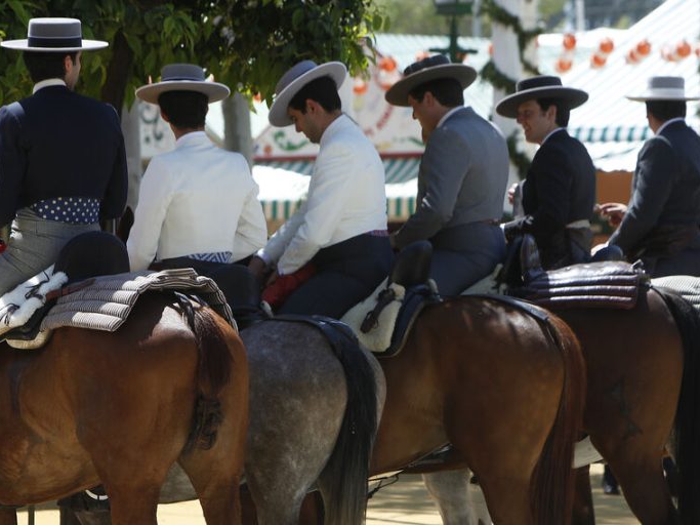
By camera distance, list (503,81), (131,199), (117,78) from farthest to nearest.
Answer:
(503,81) → (131,199) → (117,78)

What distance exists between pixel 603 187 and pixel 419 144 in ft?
13.2

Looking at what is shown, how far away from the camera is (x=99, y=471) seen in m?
10.3

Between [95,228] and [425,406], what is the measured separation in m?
2.00

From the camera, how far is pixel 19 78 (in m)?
17.1

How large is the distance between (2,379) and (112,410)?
1.14 m

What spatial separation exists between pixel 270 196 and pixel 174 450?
34.6 meters

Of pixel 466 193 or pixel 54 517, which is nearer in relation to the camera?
pixel 466 193

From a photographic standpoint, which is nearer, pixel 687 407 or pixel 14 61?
pixel 687 407

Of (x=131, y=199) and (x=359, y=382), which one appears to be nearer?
(x=359, y=382)

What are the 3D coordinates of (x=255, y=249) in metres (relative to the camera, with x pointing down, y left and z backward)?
(-0.07, 0.49, -14.58)

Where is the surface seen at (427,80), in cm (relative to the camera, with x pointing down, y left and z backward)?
(-97, -42, -1489)

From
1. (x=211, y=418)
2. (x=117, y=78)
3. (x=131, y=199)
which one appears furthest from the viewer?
(x=131, y=199)

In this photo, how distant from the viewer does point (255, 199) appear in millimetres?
13998

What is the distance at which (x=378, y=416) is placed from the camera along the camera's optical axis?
1230 cm

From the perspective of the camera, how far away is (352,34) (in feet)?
64.2

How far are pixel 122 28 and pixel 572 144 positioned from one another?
124 inches

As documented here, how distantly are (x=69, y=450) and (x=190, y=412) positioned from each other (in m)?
0.75

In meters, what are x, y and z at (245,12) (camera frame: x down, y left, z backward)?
(-1.71, 0.71, -19.01)

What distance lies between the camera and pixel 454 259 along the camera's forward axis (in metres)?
14.5

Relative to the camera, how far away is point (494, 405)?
1269 cm

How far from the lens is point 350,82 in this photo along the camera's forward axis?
3575cm

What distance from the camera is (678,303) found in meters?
14.1
